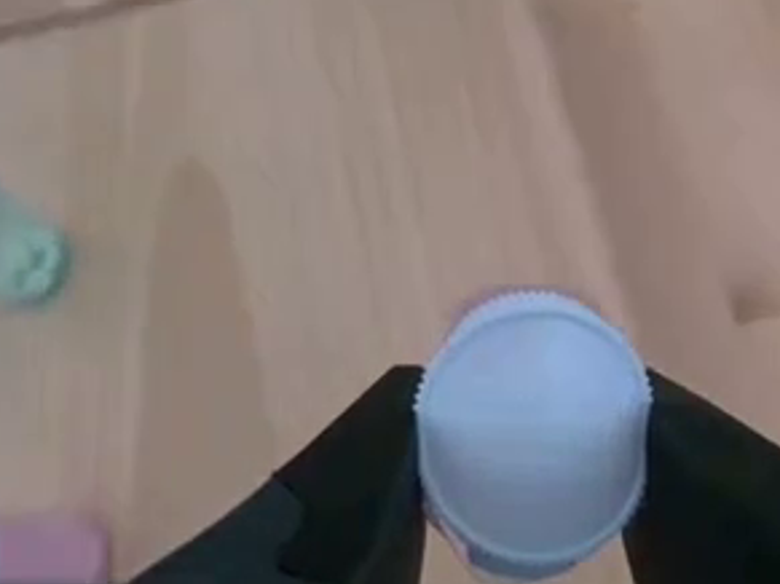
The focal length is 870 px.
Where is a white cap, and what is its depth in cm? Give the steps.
Position in the image: (537, 395)
Opposite edges: (533, 293), (533, 577)
Apparent span = 577 - 293 = 284 px
Physical span ≈ 2.9 cm
Distance = focal length · physical span / apparent span = 870 · 2.9 / 284 = 8.9 cm
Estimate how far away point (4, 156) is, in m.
0.239
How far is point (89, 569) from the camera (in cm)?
19.9
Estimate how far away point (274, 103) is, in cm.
23.9
